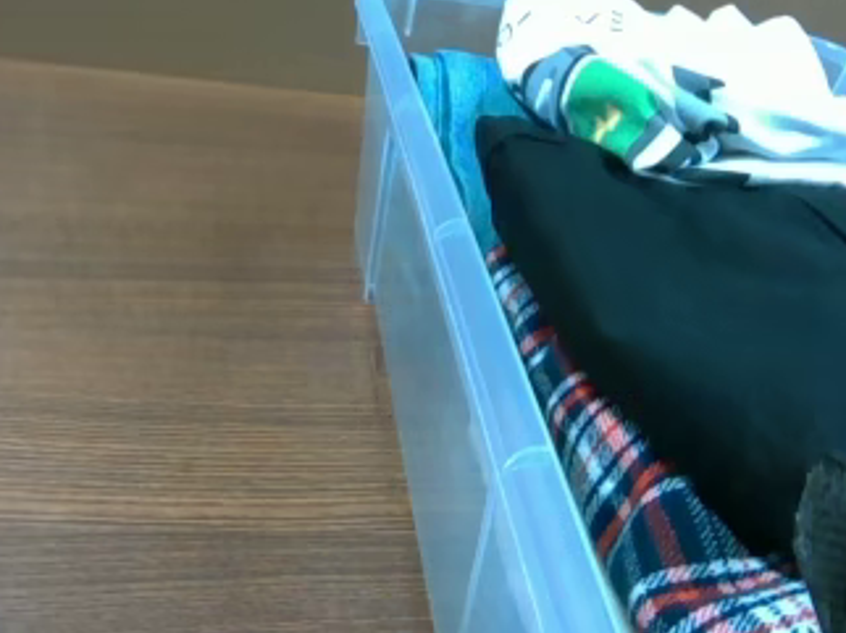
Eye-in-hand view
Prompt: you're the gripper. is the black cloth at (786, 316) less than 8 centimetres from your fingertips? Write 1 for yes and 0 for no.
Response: 0

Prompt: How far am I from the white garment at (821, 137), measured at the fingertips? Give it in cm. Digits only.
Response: 29.0

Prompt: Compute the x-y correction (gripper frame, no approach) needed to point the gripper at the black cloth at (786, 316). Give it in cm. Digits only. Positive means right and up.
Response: 11.1, -6.4

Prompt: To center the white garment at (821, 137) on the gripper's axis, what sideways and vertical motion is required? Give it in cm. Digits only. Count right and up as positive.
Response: 16.5, -5.3

